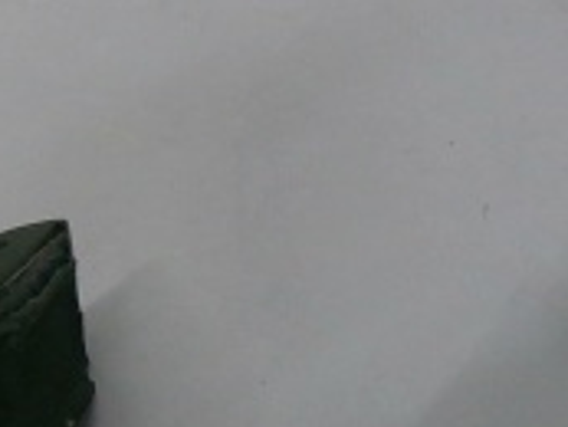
The camera sees the spot at (93, 333) at a depth of 10.5 centimetres.
The scene depth at the spot at (441, 24) is 13.3 centimetres.
The z-distance from the camera to the spot at (155, 202) is 11.5 centimetres.
The scene depth at the spot at (4, 372) is 7.1 centimetres.
The estimated depth of the spot at (77, 165) from the camera is 11.9 centimetres.
The spot at (349, 300) is at a depth of 10.6 centimetres.
